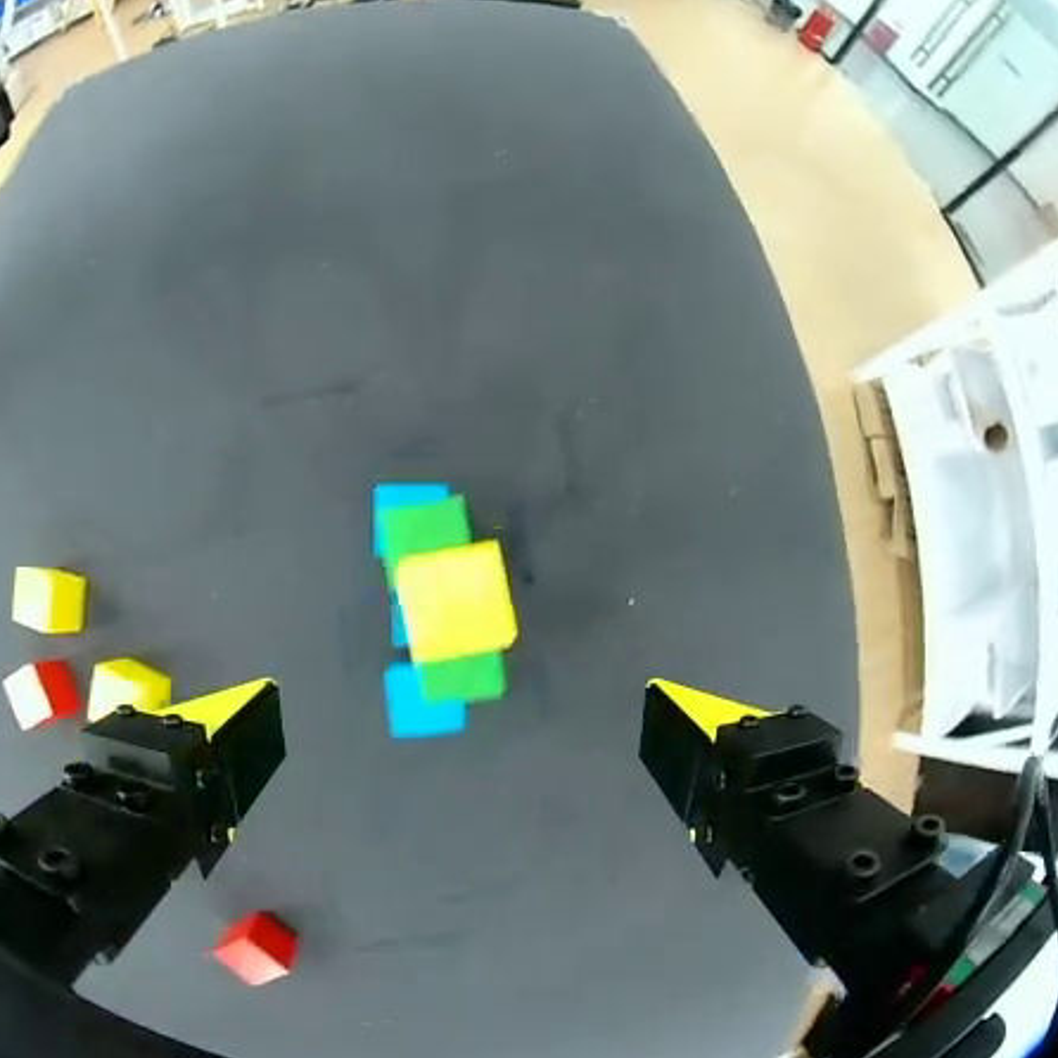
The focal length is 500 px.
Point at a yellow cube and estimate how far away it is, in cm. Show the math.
Location: (451, 589)
Edge pixels: (445, 548), (466, 655)
Size in the image = √((466 - 445)² + (655 - 548)²) = 109 px
Physical size ≈ 3.2 cm
Depth = focal length × physical size / size in the image = 500 × 3.2 / 109 = 14.7 cm
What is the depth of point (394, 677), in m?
0.193
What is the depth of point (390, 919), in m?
0.196
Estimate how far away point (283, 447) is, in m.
0.233
